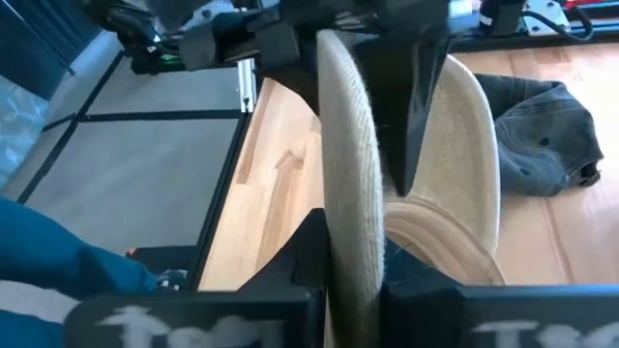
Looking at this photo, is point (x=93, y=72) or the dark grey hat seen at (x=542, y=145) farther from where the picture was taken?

It would be point (x=93, y=72).

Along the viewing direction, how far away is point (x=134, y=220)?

The camera is 4.7 feet from point (x=134, y=220).

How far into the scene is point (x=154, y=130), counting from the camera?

It's 5.8 feet away.

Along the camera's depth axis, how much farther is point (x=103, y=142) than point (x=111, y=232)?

Point (x=103, y=142) is farther by 1.2 feet.

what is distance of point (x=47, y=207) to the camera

Somewhere near 5.3 feet.

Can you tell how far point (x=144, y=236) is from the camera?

4.5 feet, roughly.

